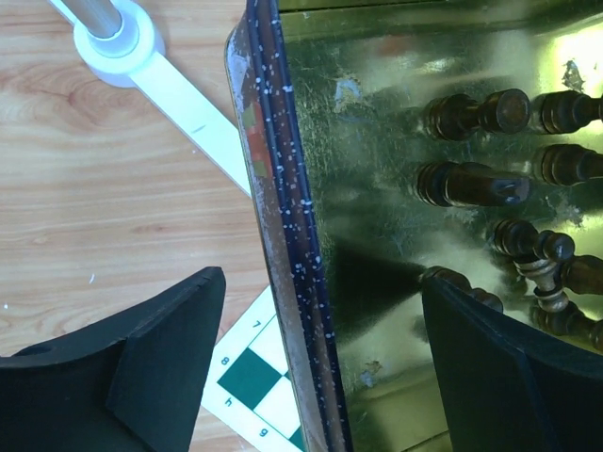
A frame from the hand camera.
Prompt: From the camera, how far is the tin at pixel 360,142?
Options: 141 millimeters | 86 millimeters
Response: 141 millimeters

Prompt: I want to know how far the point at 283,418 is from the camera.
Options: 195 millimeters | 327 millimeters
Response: 327 millimeters

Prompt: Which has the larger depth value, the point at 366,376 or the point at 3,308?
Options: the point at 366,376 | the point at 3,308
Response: the point at 3,308

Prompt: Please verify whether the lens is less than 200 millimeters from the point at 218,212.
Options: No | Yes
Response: No

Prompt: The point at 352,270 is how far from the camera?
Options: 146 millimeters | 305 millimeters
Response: 146 millimeters

